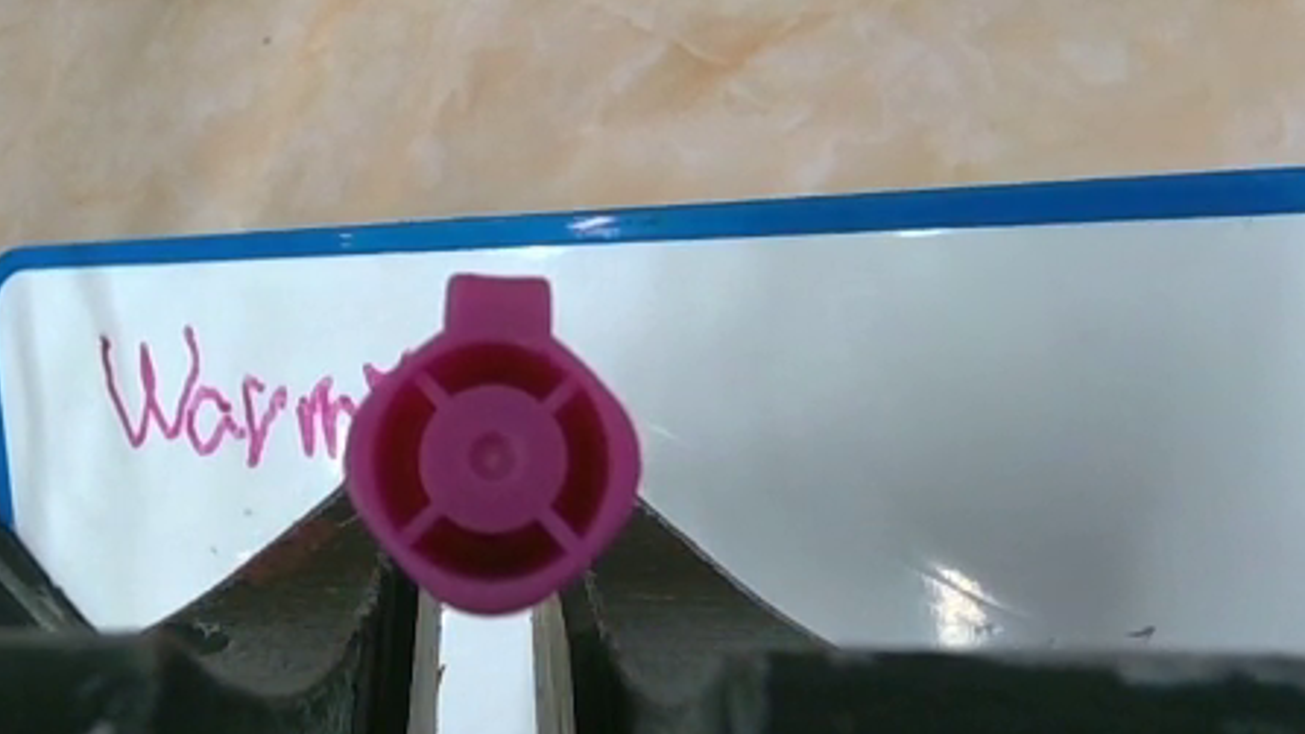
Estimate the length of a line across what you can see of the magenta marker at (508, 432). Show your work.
True size ≈ 1.7 cm
Opposite edges: (363, 520), (599, 378)
Apparent size = √((599 − 363)² + (520 − 378)²) = 275 px
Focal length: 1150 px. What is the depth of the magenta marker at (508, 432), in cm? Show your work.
Distance = focal length × true size / apparent size = 1150 × 1.7 / 275 = 7.1 cm
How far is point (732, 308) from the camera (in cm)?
18.2
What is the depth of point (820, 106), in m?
0.35
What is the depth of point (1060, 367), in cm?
15.7
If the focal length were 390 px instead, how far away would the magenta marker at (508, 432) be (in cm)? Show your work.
Distance = focal length × true size / apparent size = 390 × 1.7 / 275 = 2.4 cm
